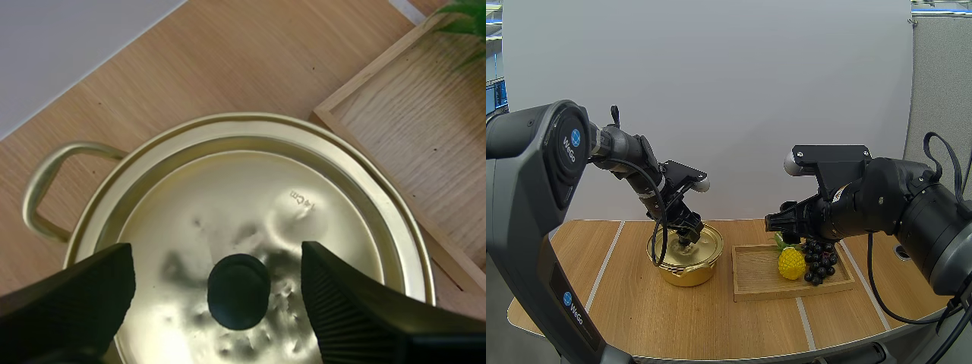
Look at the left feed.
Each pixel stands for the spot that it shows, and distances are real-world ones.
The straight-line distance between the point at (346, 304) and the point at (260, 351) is 74 millimeters.
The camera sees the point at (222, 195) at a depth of 146 millimeters.
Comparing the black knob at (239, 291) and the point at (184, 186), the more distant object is the point at (184, 186).
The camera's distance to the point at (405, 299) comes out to 68 millimeters.
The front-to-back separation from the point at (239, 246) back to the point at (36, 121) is 93 millimeters.
